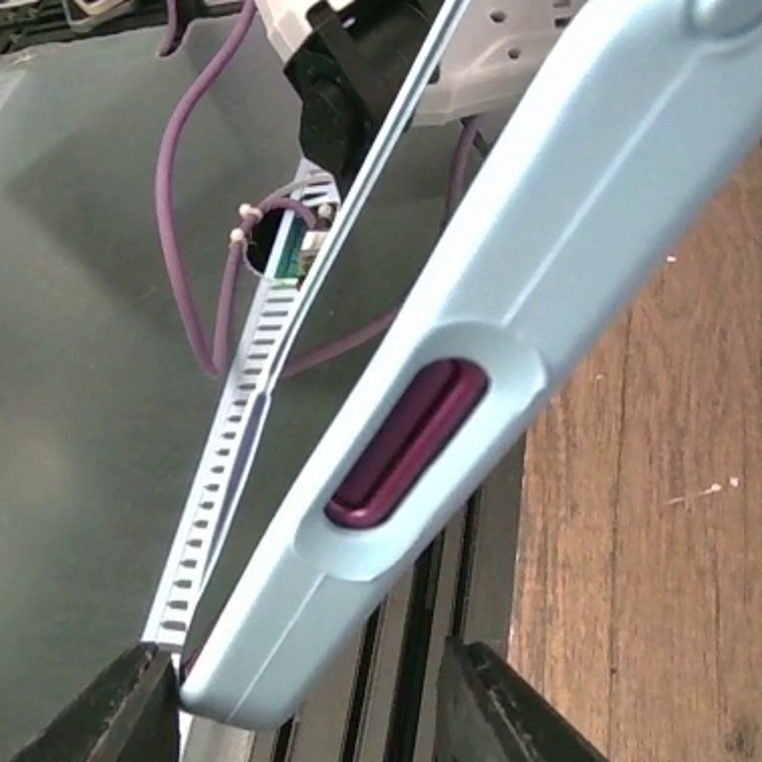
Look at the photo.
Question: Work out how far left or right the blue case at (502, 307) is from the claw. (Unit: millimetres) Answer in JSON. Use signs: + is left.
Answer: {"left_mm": -12}

